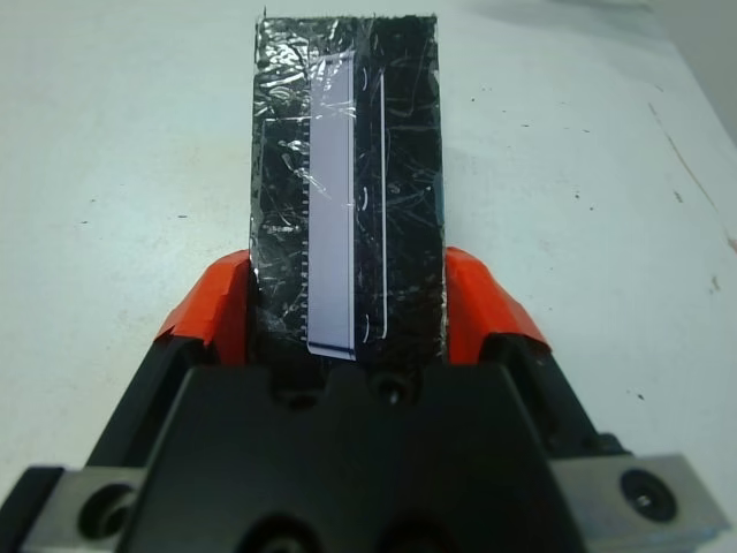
1. More than 50 mm between the camera and point (x=287, y=230)? Yes or no?
Yes.
2. Let me know the depth of point (x=584, y=90). (in millimetres)
About 222 mm.
3. Which is farther from the spot the photo was taken from, point (x=532, y=148) or point (x=177, y=206)?
Point (x=532, y=148).
